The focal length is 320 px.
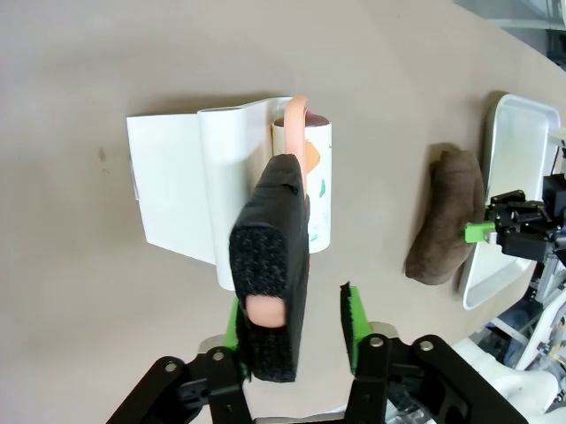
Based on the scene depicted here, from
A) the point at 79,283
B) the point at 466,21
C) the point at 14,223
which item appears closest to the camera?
the point at 14,223

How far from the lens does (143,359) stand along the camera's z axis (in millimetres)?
284

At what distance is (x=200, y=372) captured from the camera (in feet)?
0.326

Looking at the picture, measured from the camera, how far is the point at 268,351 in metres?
0.111

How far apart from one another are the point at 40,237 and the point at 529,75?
27.45 inches

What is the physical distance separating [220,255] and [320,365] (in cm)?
28.9

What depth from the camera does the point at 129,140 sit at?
21.1 centimetres

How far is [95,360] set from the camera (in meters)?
0.261

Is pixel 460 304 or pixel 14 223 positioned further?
pixel 460 304

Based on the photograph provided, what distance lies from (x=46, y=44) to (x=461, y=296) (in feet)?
2.002

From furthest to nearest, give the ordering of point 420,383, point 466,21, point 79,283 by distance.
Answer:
point 466,21 → point 79,283 → point 420,383

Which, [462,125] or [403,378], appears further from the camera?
[462,125]

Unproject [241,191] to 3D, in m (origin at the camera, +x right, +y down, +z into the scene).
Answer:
(-0.025, -0.020, 0.169)

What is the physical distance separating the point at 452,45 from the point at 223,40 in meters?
0.271

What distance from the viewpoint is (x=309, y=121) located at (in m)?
0.201

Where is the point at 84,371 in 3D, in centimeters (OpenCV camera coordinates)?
(-21.1, 14.7, 25.9)

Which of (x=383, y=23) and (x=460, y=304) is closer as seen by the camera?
(x=383, y=23)

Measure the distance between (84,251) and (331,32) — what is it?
0.281m

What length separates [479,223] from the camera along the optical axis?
329 mm

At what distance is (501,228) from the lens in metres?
0.305

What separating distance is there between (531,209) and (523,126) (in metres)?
0.221

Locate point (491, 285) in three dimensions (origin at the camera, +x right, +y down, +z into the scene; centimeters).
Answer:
(39.3, 11.2, 53.1)

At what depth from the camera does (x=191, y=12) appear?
0.635 feet
